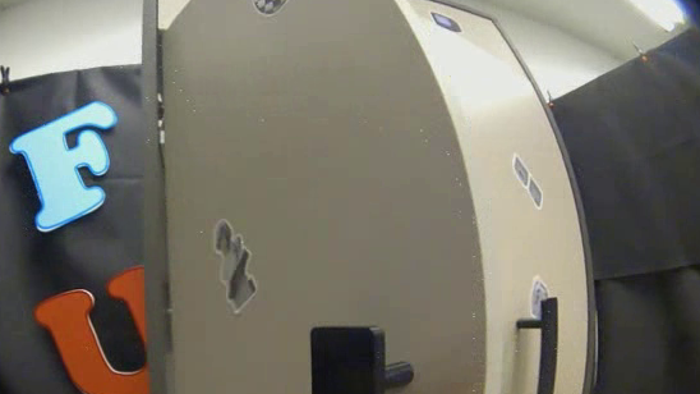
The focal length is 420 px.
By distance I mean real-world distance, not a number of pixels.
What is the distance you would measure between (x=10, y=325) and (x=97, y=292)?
23.7cm

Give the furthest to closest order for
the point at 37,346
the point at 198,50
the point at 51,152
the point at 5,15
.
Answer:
the point at 5,15 → the point at 51,152 → the point at 37,346 → the point at 198,50

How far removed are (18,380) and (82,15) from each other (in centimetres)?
159.0

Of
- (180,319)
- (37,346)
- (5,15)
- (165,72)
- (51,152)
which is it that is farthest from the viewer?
(5,15)

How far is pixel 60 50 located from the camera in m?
1.24

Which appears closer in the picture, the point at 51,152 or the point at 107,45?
the point at 51,152

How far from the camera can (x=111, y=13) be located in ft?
4.51

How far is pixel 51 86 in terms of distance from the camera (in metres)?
0.86

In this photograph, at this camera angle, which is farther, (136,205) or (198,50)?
(136,205)

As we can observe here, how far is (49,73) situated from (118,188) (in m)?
0.46

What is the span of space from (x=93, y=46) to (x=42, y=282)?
1.10 metres

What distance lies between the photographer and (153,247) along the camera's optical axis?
1.017 feet

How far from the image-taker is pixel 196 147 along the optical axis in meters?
0.30

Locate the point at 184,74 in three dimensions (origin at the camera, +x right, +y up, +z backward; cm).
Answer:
(-13.3, 12.9, -33.5)

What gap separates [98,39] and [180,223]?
4.851 ft

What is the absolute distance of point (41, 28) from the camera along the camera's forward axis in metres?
1.25

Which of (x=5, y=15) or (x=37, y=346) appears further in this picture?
(x=5, y=15)

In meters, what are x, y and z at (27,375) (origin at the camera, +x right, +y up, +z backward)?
(-0.707, -0.435, -0.633)

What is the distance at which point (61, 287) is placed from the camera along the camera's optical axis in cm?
73.8

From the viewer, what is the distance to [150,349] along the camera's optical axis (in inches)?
11.34

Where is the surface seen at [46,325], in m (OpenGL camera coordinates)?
(-0.665, -0.305, -0.693)

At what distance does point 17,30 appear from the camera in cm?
121.2

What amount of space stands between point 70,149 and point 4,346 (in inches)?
22.57
